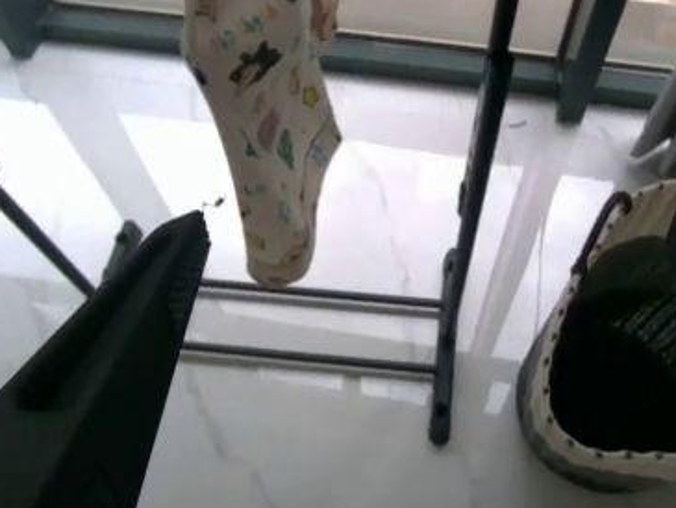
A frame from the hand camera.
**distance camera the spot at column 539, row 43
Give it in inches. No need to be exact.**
58

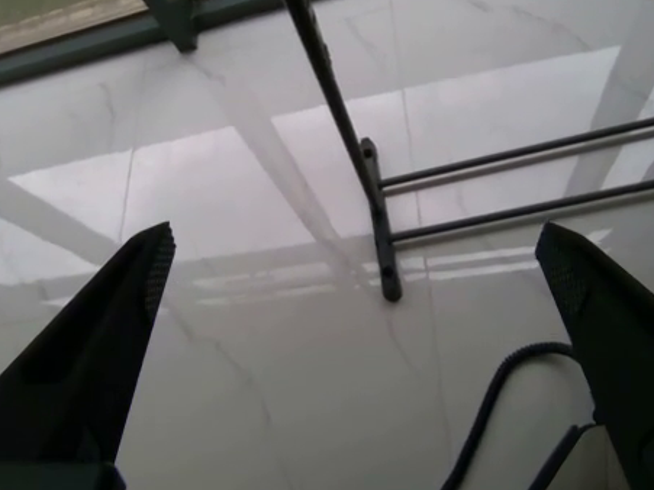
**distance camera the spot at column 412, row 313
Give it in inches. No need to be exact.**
39

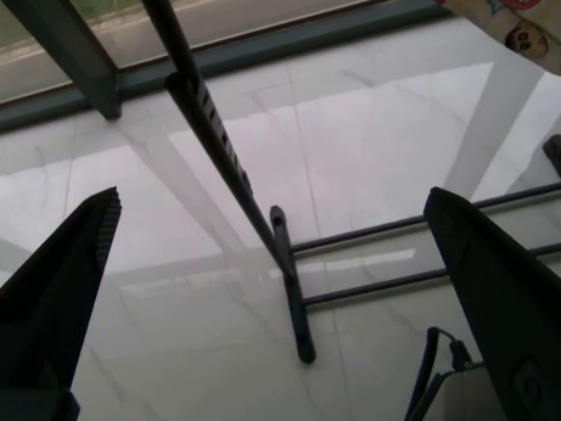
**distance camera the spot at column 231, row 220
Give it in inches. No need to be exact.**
44

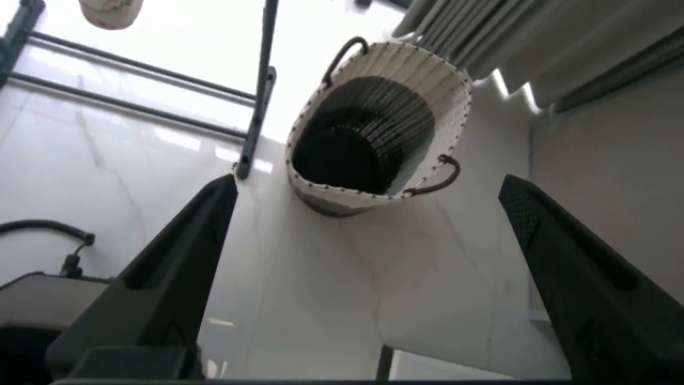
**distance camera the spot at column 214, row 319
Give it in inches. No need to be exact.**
39

